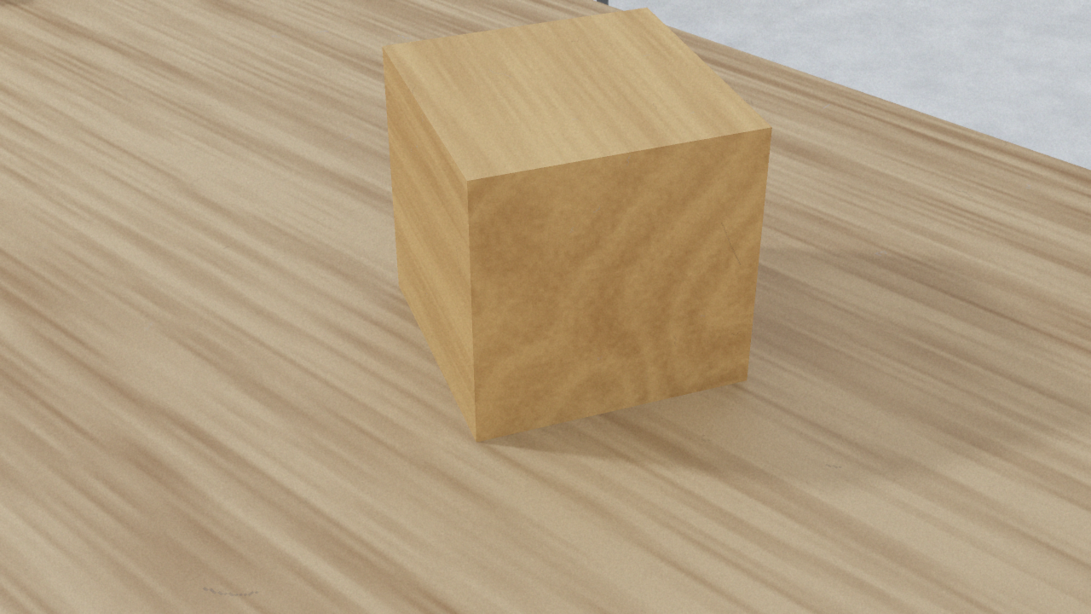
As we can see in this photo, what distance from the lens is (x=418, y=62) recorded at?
29.4 centimetres

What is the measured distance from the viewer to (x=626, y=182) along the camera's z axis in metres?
0.27

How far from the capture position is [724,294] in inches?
11.40

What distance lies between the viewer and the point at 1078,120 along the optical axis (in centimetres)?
187.2

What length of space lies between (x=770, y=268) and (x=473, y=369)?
0.09 m

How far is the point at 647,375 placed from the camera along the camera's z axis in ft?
0.97

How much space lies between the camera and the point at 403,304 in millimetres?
328

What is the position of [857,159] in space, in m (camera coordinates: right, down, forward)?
(0.083, -0.039, 0.384)

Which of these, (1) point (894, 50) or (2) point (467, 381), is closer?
(2) point (467, 381)

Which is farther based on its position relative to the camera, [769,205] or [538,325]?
[769,205]

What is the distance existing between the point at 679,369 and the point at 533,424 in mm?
32

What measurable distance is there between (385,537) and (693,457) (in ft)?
0.20

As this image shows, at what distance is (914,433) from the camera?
291 mm

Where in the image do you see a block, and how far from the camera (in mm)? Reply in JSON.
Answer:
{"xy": [574, 216], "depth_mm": 266}

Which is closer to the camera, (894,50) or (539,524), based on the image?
(539,524)

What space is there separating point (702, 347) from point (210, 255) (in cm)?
12.4

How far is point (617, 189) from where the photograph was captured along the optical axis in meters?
0.27

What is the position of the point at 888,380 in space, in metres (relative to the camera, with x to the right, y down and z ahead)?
(0.072, 0.016, 0.305)
